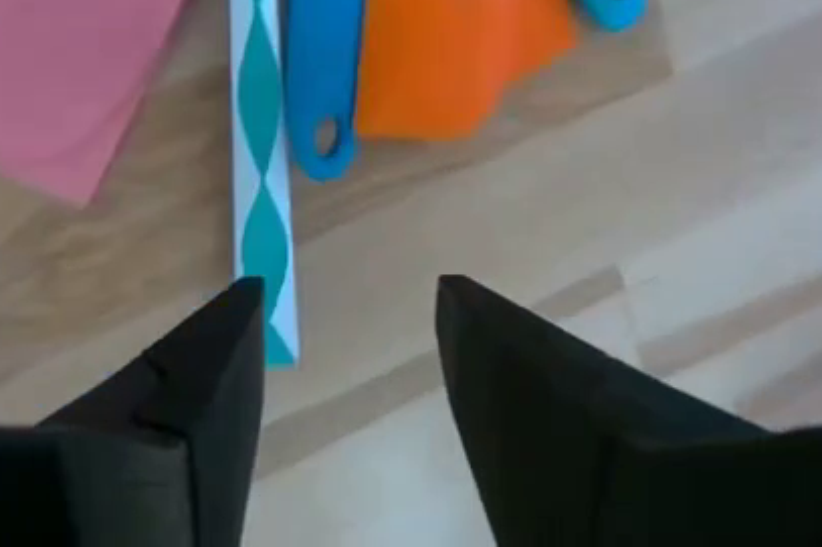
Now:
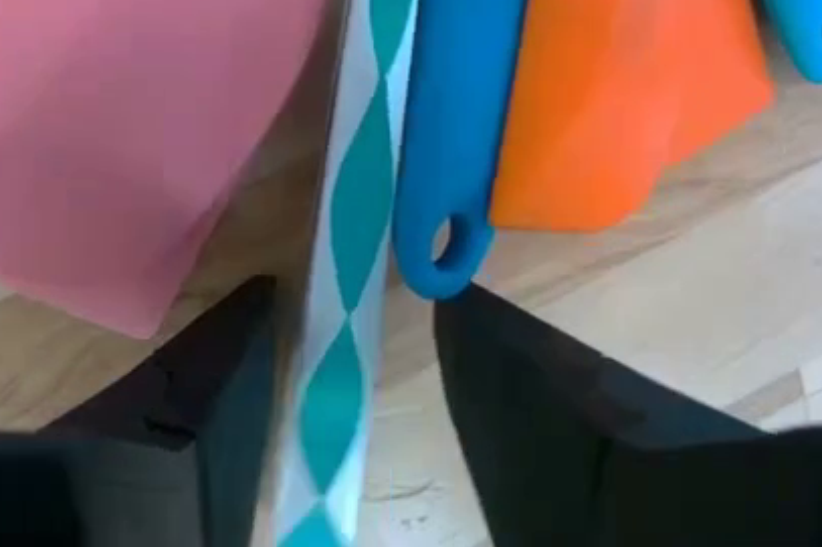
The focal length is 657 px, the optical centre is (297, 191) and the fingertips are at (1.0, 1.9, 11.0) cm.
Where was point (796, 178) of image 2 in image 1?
[611, 106]
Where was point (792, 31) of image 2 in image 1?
out of view
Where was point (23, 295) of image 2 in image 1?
out of view
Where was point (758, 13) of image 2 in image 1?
out of view
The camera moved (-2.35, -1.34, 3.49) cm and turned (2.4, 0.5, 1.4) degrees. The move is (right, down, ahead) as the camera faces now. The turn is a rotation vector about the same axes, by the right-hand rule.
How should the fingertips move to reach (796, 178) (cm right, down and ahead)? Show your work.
Same point in image 1: (611, 106)
Lens distortion: small
With the camera's turn undone = (611, 106) rotated by (-2.4, -0.5, -1.4) degrees = (601, 127)
Shift in x = 601 - 796 = -195 px
Pixels from centre = 601 - 297 = 304 px
Depth = (focal length * move right - pixels from centre * move ahead) / shift = (657 * (-2.35) - 304 * 3.49) / (-195) = (-1543.95 - 1060.96) / (-195) = -2604.91 / (-195) = 13.4 cm
Right of the camera: about 10.4 cm
Down from the camera: about -0.3 cm
From the fingertips = (right, down, depth) - fingertips = (10.4, -0.3, 13.4) - (1.0, 1.9, 11.0) = (9.4, -2.2, 2.4) cm
Would the fingertips close on that exact spot? no
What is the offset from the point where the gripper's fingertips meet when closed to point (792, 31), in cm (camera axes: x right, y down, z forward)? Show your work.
Same point in image 1: out of view, so can't triangulate
Depth: about 11.2 cm
Right of the camera: about 8.6 cm
Down from the camera: about -2.8 cm
From the fingertips = (right, down, depth) - fingertips = (8.6, -2.8, 11.2) - (1.0, 1.9, 11.0) = (7.6, -4.7, 0.2) cm
Would the fingertips close on that exact spot? no
